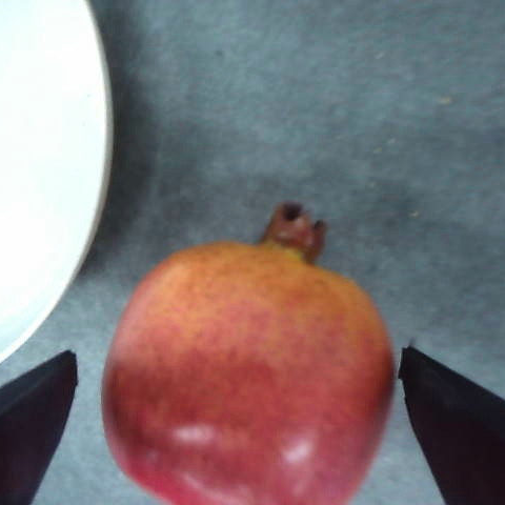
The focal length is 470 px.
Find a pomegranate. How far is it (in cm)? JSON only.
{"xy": [251, 368], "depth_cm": 9.5}
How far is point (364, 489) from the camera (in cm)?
16.7
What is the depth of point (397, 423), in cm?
16.0
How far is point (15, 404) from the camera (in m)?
0.091
